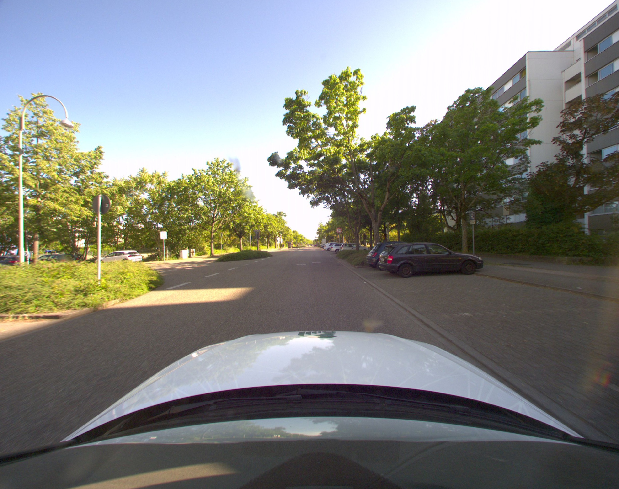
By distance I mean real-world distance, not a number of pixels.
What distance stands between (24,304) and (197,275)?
23.7 feet

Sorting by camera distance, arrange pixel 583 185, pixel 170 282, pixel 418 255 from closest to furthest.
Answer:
pixel 418 255, pixel 170 282, pixel 583 185

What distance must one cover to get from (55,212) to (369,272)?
61.6 ft

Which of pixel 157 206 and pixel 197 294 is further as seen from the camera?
pixel 157 206

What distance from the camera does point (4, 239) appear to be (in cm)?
2585

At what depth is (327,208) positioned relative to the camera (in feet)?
86.8

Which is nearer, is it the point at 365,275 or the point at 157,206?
the point at 365,275

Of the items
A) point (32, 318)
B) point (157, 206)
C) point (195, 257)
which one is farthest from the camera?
point (195, 257)

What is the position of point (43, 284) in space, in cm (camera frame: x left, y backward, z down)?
(691, -593, 104)

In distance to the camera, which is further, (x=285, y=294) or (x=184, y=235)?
(x=184, y=235)

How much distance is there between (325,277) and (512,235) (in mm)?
13150

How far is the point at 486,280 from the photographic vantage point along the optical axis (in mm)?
7917

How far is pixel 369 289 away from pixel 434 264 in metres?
3.55

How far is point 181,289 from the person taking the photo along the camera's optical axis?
8335mm

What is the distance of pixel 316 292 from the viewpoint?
720cm

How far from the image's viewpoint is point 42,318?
506 cm

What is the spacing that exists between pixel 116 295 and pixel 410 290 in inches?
337

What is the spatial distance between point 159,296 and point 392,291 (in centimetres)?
717

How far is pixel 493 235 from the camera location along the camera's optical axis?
16.6 m

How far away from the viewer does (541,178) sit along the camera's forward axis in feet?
45.7

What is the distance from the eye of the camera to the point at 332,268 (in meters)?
14.3

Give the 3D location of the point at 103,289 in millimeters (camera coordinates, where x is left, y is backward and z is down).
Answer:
(5910, -6510, 1287)

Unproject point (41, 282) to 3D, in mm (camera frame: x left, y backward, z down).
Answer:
(6985, -5933, 987)
